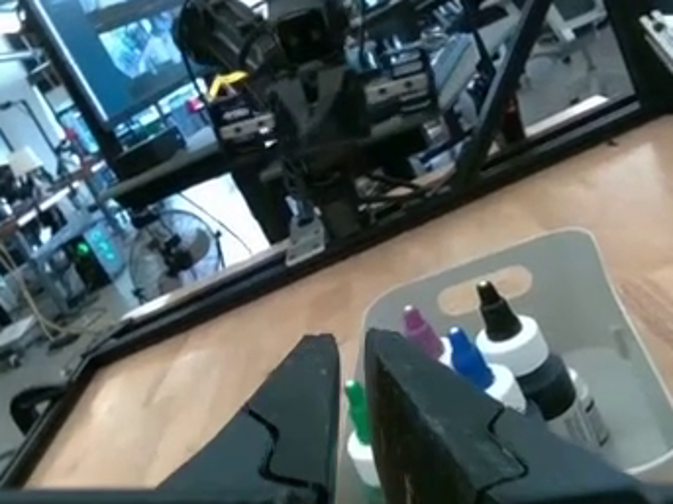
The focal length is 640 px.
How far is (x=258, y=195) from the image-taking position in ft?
3.873

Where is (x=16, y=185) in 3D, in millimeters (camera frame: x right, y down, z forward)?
(-2325, -484, 4425)

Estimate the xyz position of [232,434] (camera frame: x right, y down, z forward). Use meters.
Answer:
(-0.011, 0.020, 0.069)

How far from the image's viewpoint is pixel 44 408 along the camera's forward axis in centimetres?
71.5

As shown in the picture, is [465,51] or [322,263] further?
[465,51]

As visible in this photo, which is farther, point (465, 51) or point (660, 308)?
point (465, 51)

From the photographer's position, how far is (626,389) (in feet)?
1.194

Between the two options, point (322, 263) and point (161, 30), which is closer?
point (322, 263)

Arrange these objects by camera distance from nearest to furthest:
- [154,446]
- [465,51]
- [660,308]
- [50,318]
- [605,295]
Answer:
[605,295] < [660,308] < [154,446] < [465,51] < [50,318]

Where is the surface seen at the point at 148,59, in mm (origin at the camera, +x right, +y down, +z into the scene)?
(-407, -414, 1330)

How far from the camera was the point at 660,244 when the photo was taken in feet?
1.575

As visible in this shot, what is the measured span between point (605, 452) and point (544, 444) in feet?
0.973

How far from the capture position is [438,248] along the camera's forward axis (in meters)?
0.655

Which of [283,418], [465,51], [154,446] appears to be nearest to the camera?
[283,418]

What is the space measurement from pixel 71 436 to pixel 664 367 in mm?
552

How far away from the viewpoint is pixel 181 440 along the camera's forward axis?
53.5 centimetres

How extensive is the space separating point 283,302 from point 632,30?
463 mm

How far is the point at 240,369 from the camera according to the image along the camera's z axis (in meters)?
0.607

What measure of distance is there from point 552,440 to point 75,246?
4.967 m

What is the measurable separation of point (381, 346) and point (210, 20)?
0.682m

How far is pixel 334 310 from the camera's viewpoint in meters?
0.633

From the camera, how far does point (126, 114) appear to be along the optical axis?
1.252 meters
